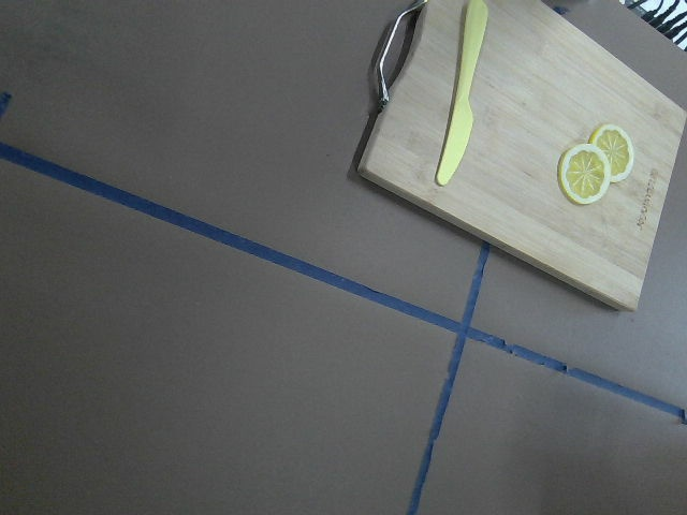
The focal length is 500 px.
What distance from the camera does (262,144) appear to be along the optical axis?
0.40 meters

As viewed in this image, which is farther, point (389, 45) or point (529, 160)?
point (529, 160)

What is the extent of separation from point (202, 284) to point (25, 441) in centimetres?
15.6

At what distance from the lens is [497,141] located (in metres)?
0.47

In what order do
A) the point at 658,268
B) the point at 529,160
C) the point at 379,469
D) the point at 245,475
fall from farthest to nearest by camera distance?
the point at 658,268 → the point at 529,160 → the point at 379,469 → the point at 245,475

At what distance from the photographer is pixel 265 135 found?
405 millimetres

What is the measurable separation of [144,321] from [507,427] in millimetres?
338

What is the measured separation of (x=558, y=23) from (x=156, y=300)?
1.528 ft

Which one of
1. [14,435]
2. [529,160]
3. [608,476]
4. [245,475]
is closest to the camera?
[14,435]

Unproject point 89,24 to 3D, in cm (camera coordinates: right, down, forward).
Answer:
(-18.6, -17.3, 36.3)

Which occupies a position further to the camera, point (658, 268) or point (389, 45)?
point (658, 268)

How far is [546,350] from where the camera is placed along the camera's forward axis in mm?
494

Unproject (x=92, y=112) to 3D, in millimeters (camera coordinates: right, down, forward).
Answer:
(-182, -108, 361)

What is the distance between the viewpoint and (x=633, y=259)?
0.52 m

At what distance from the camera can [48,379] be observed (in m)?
0.34

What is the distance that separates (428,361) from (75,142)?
0.33m

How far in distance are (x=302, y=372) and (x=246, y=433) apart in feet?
0.21

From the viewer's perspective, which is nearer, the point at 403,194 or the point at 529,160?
the point at 403,194

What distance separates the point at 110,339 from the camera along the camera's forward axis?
1.171 feet

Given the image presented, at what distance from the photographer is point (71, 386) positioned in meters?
0.35

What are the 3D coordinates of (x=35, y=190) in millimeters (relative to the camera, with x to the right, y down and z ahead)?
(-214, -49, 346)

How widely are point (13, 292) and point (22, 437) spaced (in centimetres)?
9.8

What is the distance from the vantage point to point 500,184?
466 mm
